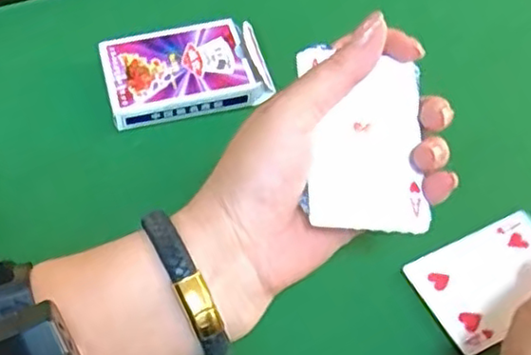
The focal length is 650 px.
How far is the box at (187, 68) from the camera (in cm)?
41.9
